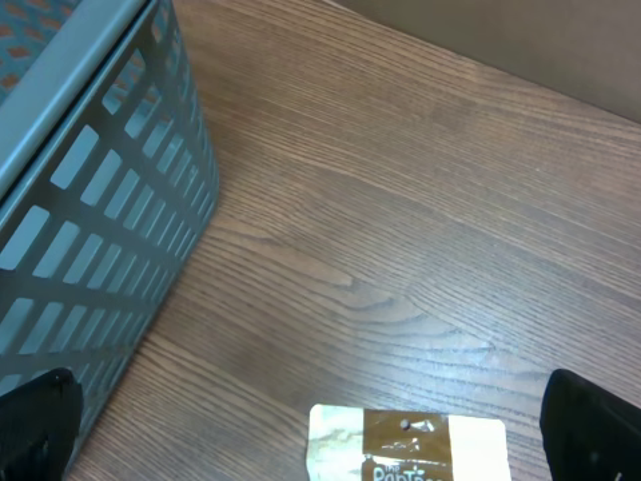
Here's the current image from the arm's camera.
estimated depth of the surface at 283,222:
0.403 m.
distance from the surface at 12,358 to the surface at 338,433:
0.252 m.
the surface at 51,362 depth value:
0.215 m.
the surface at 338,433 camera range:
0.355 m.
